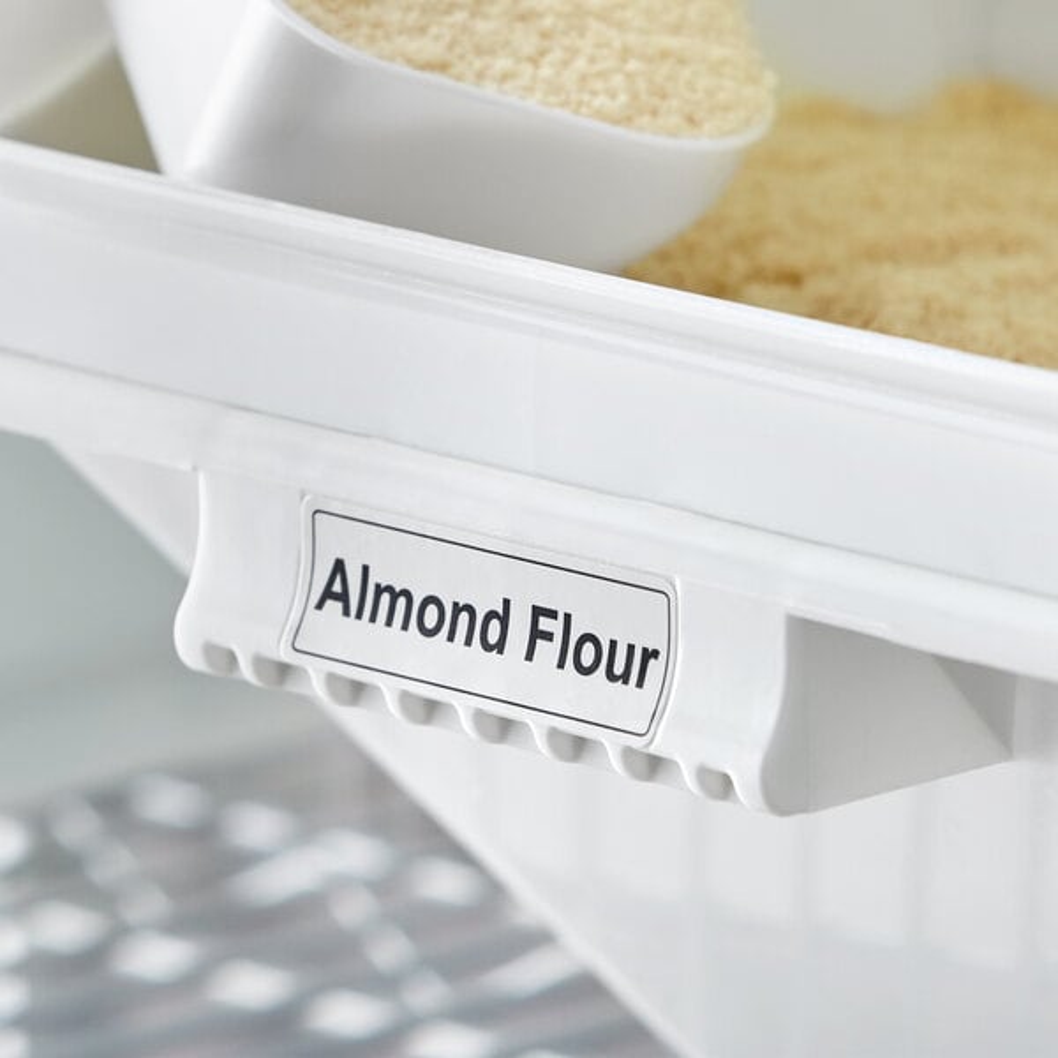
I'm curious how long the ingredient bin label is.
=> 73 mm
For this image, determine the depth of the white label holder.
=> 611 mm
